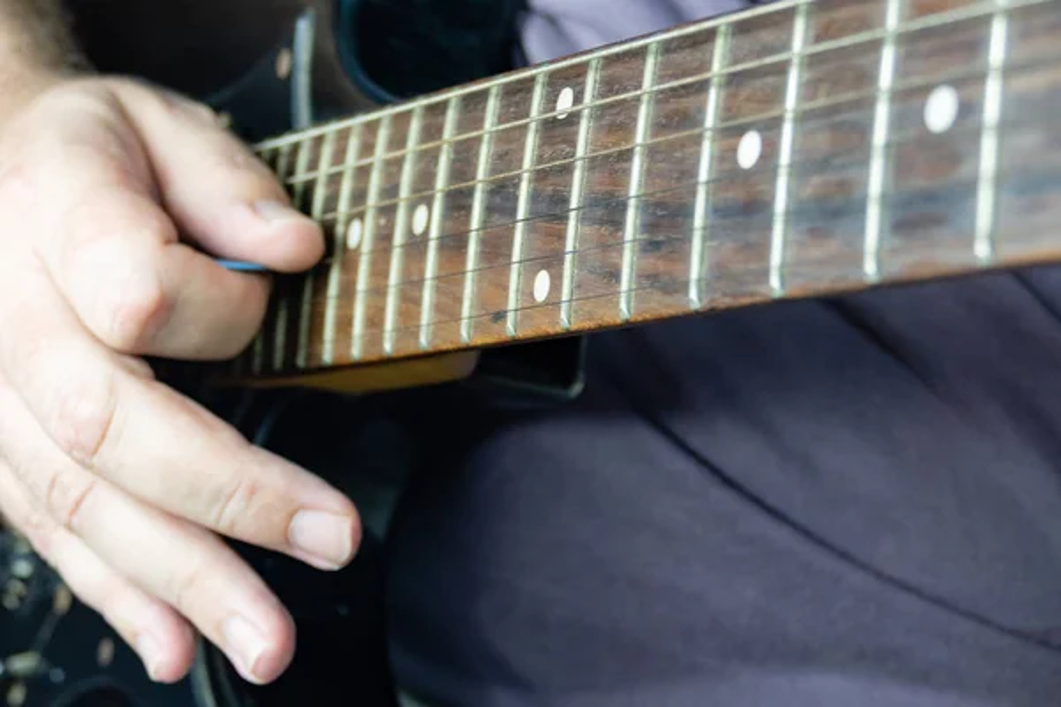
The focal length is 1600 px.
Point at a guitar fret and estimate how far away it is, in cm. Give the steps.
Location: (704, 170)
Endpoints: (694, 308), (725, 25)
Span in the image = √((725 - 694)² + (308 - 25)²) = 285 px
Actual span ≈ 5.0 cm
Distance = focal length × actual span / span in the image = 1600 × 5.0 / 285 = 28.1 cm
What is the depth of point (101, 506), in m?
0.369
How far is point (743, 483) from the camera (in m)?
0.367
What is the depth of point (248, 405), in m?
0.412
